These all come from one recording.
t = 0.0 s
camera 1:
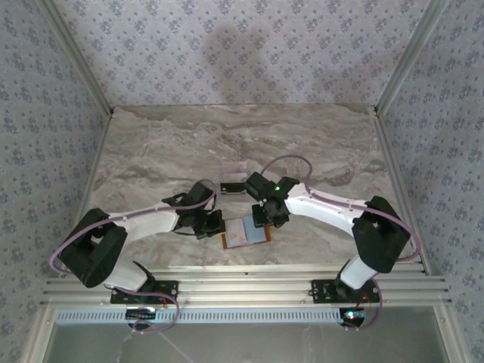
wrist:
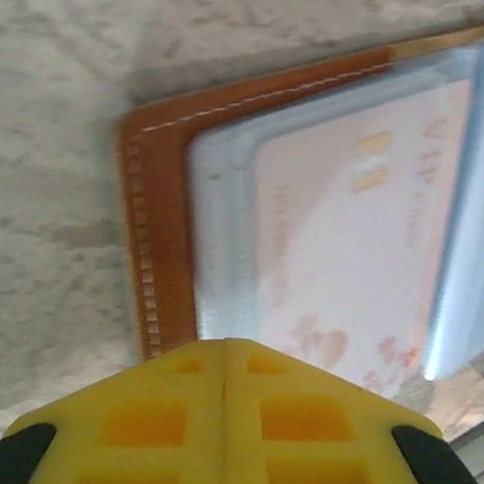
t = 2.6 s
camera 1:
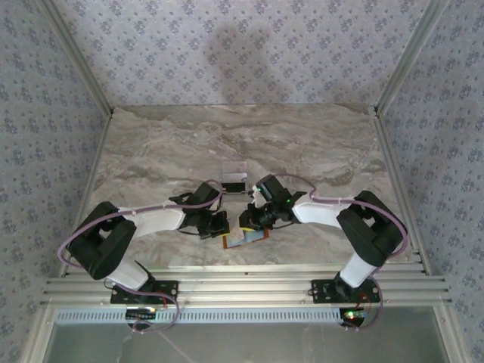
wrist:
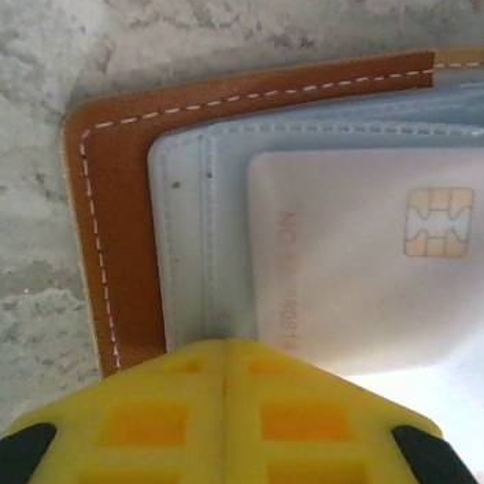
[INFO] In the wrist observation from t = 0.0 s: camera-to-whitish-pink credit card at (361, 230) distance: 11 cm
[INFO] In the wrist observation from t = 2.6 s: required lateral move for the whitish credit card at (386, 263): right
